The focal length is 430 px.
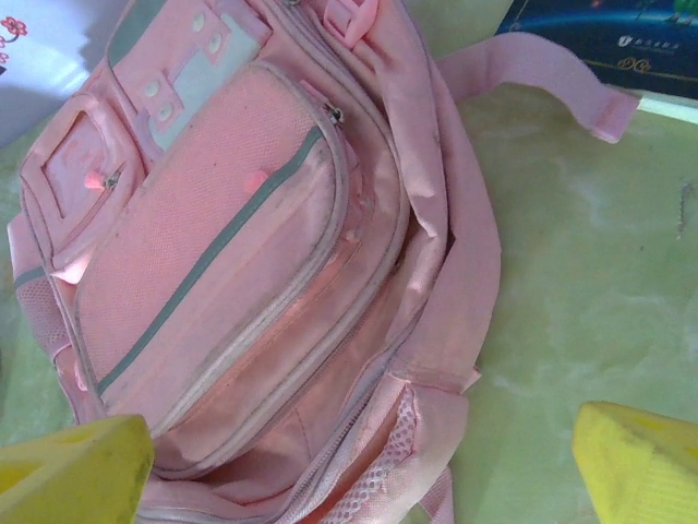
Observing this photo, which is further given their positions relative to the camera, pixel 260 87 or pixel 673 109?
pixel 260 87

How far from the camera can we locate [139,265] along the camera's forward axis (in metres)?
0.267

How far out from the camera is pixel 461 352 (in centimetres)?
18.1

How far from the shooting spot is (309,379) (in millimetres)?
200

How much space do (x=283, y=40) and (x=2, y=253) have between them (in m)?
0.464

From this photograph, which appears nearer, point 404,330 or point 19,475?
point 19,475

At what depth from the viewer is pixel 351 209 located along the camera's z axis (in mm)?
193

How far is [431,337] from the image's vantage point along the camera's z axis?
17.0 centimetres

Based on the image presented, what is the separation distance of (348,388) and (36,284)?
0.310 m

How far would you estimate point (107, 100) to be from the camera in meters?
0.347

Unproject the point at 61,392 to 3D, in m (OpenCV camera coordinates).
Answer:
(-0.262, 0.117, 0.379)

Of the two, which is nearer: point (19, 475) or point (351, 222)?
point (19, 475)

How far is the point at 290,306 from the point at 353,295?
0.029m

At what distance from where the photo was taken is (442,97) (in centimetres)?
20.1

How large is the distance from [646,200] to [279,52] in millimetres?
204

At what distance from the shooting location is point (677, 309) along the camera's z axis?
0.174m

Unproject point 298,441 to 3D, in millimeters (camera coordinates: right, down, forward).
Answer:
(-26, 87, 206)

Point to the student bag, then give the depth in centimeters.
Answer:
(219, 240), 22.7 centimeters
